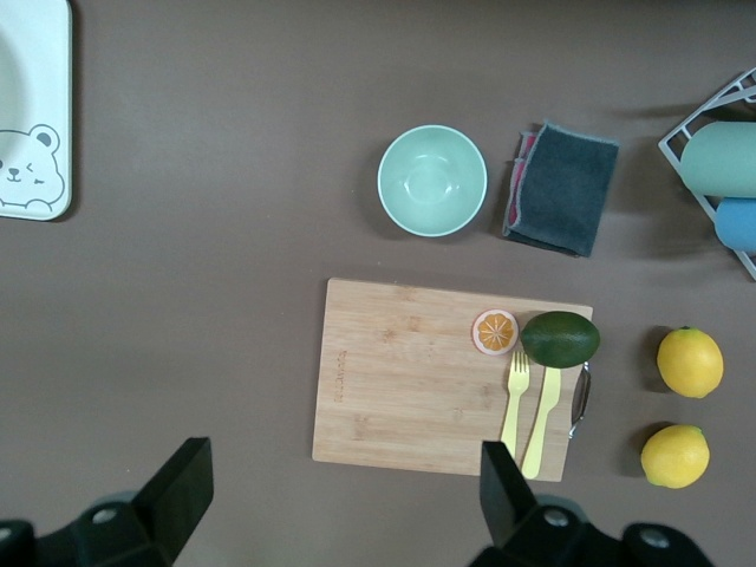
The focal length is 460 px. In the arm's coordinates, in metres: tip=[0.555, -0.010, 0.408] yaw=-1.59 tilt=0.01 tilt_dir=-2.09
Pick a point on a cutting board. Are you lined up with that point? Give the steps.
Cutting board: at (414, 372)
Going straight down, the gripper lands at: (367, 295)
Offset right in the picture ~ 0.058 m
Offset up in the picture ~ -0.100 m
Picture right, in the arm's axes = (cos(yaw), sin(yaw)) = (cos(-1.59), sin(-1.59)) = (-0.019, -1.000)
Picture up, in the arm's axes = (-sin(yaw), cos(yaw)) = (1.000, -0.019)
Move = offset right * picture right + offset up * picture up = 0.058 * (-0.019, -1.000) + (-0.100) * (1.000, -0.019) = (-0.101, -0.056) m
New position = tip + move = (0.555, -0.010) + (-0.101, -0.056) = (0.454, -0.066) m
Length of the move = sqrt((-0.101)**2 + (-0.056)**2) = 0.115 m
Lined up (within 0.02 m)? 0.115 >= 0.02, so no
